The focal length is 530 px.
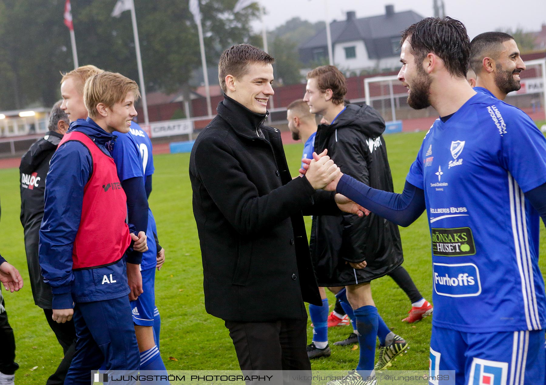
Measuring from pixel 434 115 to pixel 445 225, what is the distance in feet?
111

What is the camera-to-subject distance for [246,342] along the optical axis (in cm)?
265

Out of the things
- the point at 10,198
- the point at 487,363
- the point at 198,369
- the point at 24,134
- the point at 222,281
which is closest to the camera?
the point at 487,363

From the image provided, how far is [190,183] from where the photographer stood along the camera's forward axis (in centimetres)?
1759

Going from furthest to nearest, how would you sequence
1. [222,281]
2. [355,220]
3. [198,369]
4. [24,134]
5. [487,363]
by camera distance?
[24,134] > [198,369] > [355,220] > [222,281] > [487,363]

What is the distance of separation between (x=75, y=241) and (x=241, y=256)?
3.30 feet

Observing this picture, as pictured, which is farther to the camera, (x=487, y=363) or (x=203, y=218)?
(x=203, y=218)

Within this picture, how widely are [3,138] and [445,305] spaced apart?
49142mm

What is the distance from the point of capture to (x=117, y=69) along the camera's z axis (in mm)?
49188

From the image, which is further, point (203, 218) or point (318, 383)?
point (318, 383)

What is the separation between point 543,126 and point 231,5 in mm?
37056

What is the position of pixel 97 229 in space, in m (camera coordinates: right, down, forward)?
(-0.99, 0.21, 2.97)

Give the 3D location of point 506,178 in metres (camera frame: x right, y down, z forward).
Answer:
(0.99, -0.06, 2.23)

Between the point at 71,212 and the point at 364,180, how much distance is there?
2.08 metres

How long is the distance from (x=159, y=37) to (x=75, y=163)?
48.4 metres

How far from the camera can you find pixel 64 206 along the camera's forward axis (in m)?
2.85

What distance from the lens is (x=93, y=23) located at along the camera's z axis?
4997cm

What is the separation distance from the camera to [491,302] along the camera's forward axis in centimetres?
220

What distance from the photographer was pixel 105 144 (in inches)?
125

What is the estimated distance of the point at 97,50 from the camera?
4941cm

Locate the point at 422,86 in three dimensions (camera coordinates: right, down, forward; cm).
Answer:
(69, -49, 245)

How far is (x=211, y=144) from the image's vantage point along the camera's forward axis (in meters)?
2.56

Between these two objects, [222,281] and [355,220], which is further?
[355,220]
